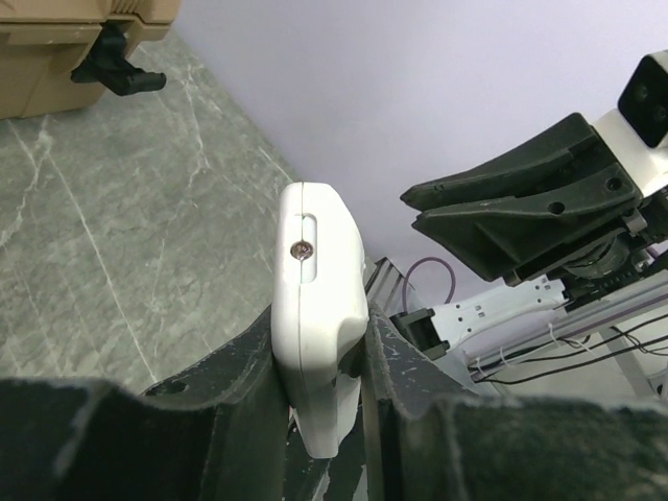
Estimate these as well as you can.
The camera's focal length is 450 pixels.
Query: how far between the point at (485, 248) and the point at (258, 21)
In cm, please. Reply in plain English.
Result: They're about 67.6cm apart.
Query: hey which is further back, the point at (88, 365) or the point at (485, 248)
Reply in plain English.
Result: It's the point at (88, 365).
Query: By how much does the camera's distance to the point at (263, 97) exceed its distance to the point at (557, 295)? In cm, please. Reply in plain English.
Result: by 24.7cm
Query: At what distance from the camera does the point at (661, 297) appear? In cm, please. Reply in plain English.
Result: It's roughly 72.2cm from the lens.
Query: How far into the scene is the point at (278, 56), counting from the camera? In cm, please. Reply in plain English.
Result: Roughly 79.3cm from the viewpoint.
